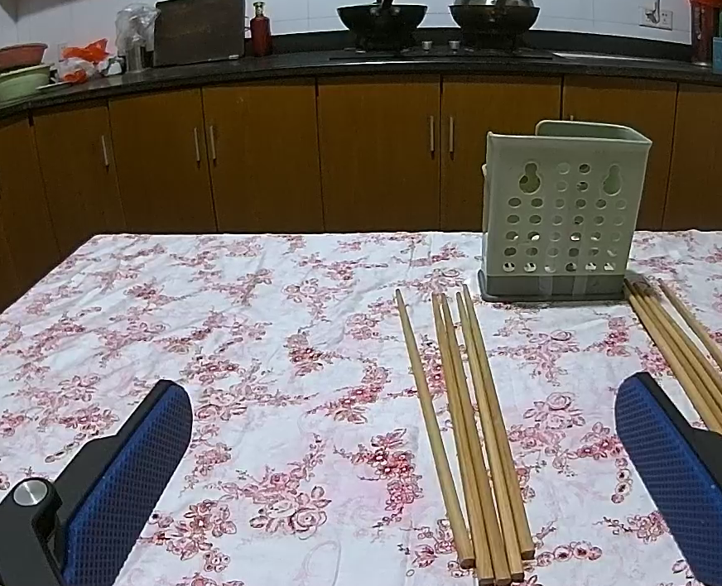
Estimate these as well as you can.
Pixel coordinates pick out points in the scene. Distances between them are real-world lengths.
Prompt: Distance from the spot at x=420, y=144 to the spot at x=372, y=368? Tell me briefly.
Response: 1.29 m

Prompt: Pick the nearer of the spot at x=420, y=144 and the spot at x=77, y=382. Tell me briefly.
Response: The spot at x=77, y=382 is nearer.

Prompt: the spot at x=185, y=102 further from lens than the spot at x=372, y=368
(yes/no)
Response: Yes

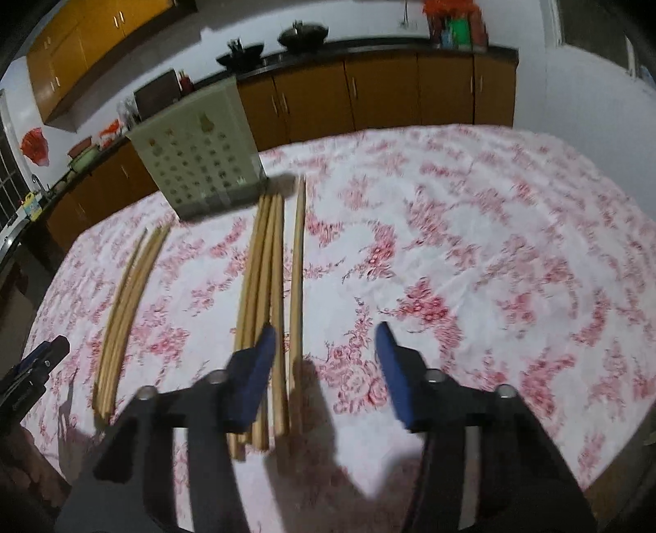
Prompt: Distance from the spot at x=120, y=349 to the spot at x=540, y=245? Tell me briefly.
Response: 0.40 m

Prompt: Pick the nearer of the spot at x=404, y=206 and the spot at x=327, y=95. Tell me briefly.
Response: The spot at x=404, y=206 is nearer.

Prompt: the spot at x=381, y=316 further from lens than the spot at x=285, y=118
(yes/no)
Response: No

